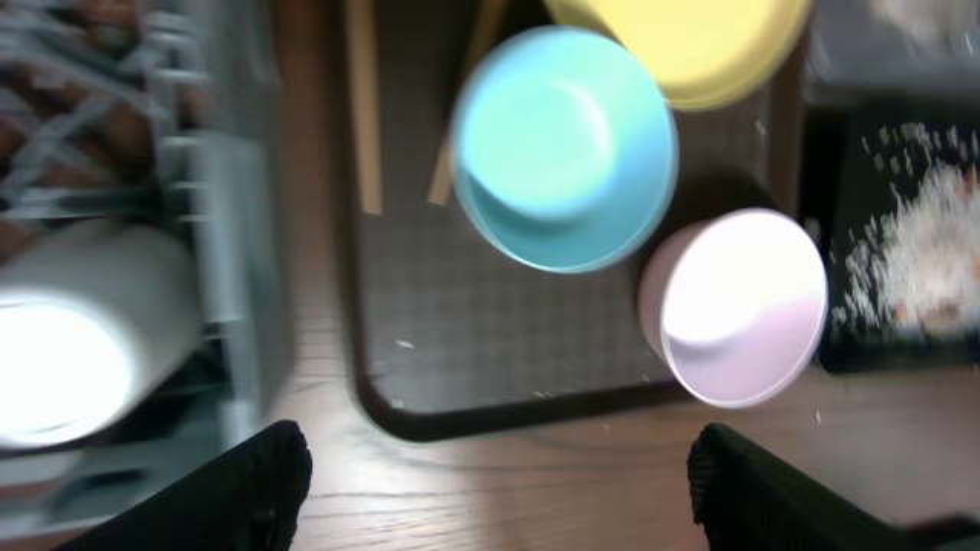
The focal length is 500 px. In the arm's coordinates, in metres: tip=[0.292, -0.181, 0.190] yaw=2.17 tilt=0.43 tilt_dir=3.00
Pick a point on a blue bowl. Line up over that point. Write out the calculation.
Blue bowl: at (567, 146)
Where the gripper would land: (389, 286)
Gap right in the picture ≈ 0.104 m
Gap up in the picture ≈ 0.081 m
Picture right, in the arm's axes = (cos(yaw), sin(yaw)) = (cos(2.17), sin(2.17)) = (-0.564, 0.826)
Picture up, in the arm's axes = (-sin(yaw), cos(yaw)) = (-0.826, -0.564)
Move = gap right · picture right + gap up · picture up = 0.104 · (-0.564, 0.826) + 0.081 · (-0.826, -0.564) = (-0.126, 0.040) m
Goal = tip + move = (0.292, -0.181) + (-0.126, 0.040) = (0.166, -0.141) m
Length of the move = √((-0.126)² + 0.040²) = 0.132 m
Lined up to begin with (within 0.02 m)? 0.132 ≥ 0.02, so no
